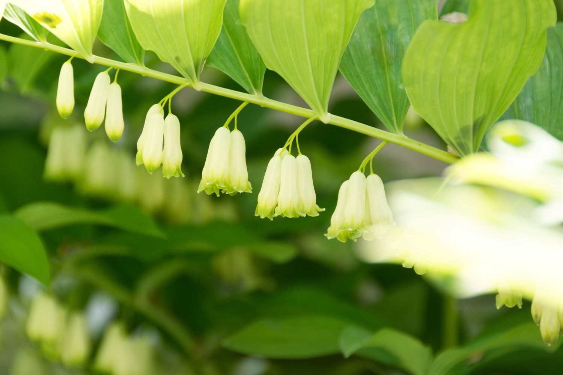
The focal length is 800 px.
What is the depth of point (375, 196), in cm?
22.1
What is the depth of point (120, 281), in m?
0.379
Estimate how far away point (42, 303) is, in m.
0.314
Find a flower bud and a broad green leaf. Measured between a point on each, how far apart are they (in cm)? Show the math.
Flower bud: pixel (270, 186), depth ≈ 22.2 cm
Broad green leaf: pixel (85, 216), depth ≈ 28.1 cm
Gap across the image ≈ 6.6 cm
Depth gap = 28.1 − 22.2 = 5.9 cm
Total distance = √(gap across the image² + depth gap²) = √(6.6² + 5.9²) = 8.9 cm
